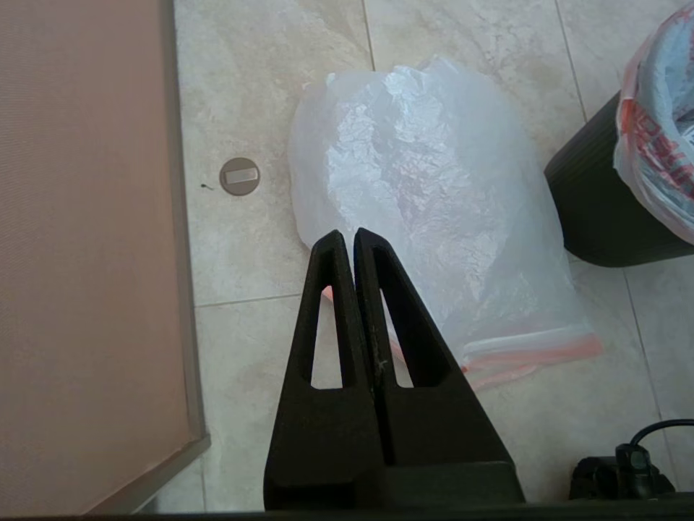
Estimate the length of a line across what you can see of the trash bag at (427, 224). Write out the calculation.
True span ≈ 42.0 cm
Edges: (377, 72), (481, 385)
Span in pixels = √((481 - 377)² + (385 - 72)²) = 330 px
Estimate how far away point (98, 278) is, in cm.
39.8
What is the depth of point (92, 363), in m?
0.374
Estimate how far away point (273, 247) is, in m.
0.676
